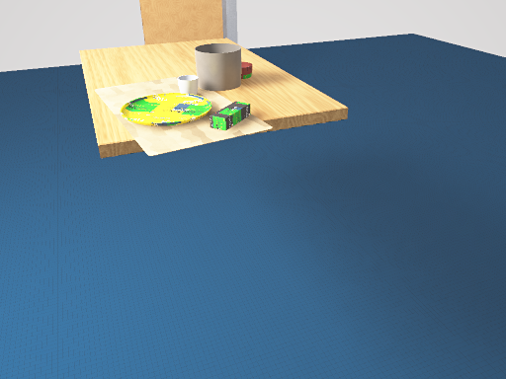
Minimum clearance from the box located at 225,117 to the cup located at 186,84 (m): 0.149
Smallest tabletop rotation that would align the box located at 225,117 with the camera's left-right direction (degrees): 61
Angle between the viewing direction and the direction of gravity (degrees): 60
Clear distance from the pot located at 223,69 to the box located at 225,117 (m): 0.156
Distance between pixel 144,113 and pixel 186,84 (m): 0.139
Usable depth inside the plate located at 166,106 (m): 0.011
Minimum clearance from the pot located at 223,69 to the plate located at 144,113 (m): 0.080
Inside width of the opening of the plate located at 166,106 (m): 0.184
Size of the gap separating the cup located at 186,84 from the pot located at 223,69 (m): 0.023
